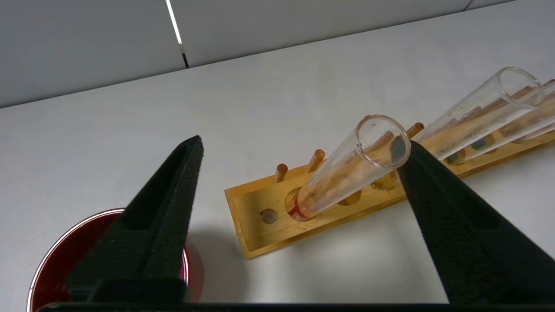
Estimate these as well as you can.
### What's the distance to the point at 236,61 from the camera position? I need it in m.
It's about 0.333 m away.

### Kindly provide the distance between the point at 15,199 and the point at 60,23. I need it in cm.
Just about 16.2 cm.

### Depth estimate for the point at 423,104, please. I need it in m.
That's 0.329 m.

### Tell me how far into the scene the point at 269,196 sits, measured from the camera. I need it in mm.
178 mm, roughly.

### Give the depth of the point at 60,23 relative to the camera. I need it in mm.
233 mm from the camera.

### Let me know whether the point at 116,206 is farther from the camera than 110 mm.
yes

